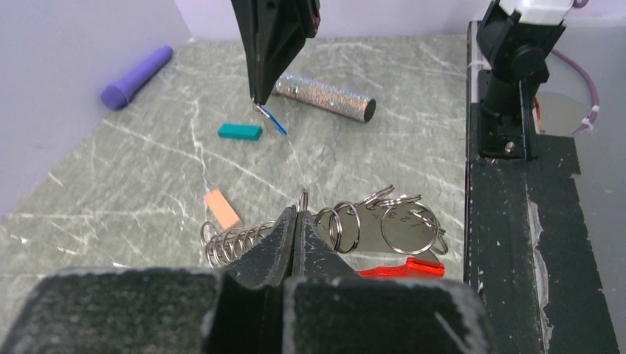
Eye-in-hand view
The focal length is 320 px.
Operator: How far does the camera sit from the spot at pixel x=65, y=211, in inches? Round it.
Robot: 20 inches
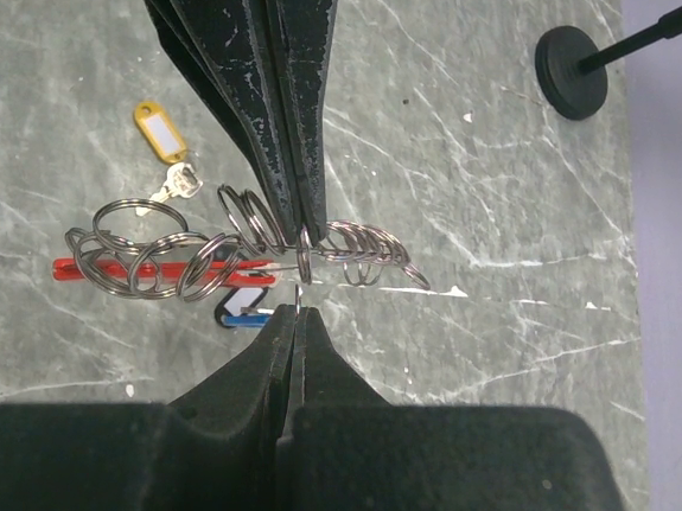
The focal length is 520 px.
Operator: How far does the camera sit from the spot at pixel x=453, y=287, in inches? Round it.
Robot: 19 inches
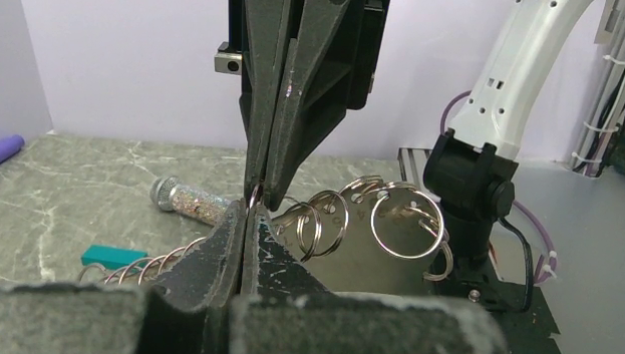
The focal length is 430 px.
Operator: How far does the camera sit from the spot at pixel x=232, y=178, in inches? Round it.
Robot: 28 inches
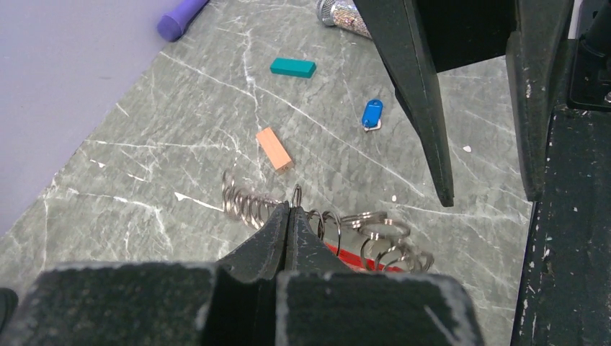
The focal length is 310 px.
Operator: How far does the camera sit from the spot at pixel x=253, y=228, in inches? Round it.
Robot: 15 inches
